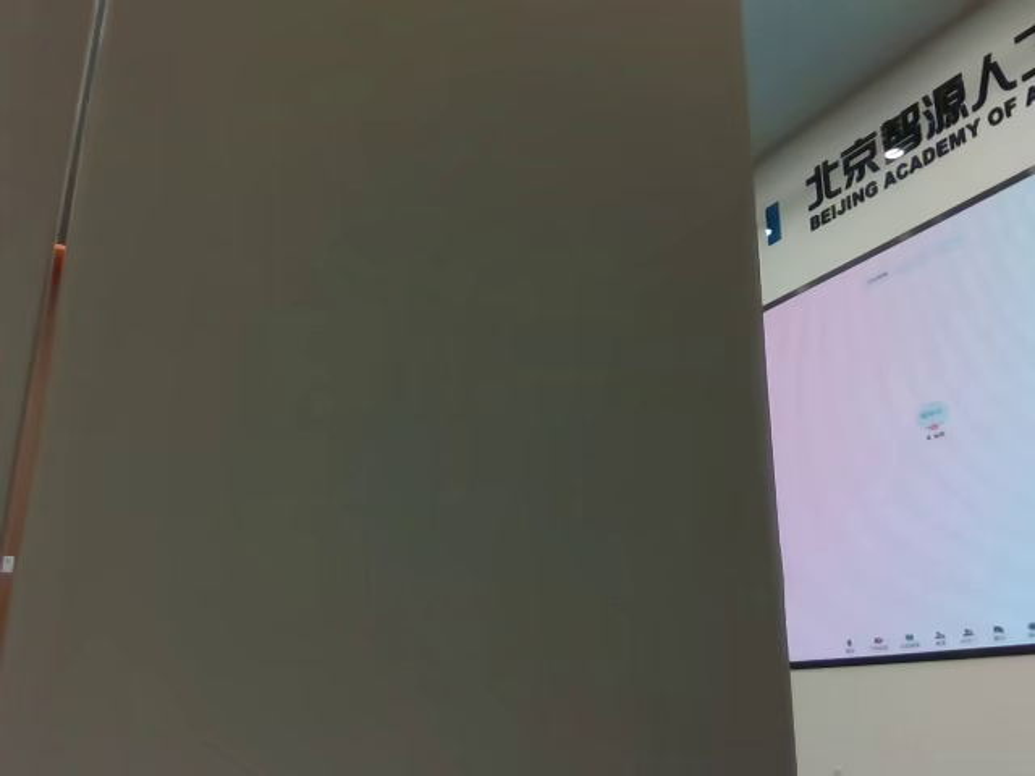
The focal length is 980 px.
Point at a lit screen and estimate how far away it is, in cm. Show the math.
Pixel: (904, 438)
Endpoints: (899, 244), (899, 658)
Apparent size = 658 - 244 = 414 px
Actual size ~ 236.0 cm
Depth = focal length * actual size / apparent size = 980 * 236.0 / 414 = 558.6 cm
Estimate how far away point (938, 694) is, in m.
5.29
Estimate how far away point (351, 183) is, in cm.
49.9
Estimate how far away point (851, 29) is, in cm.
562.3
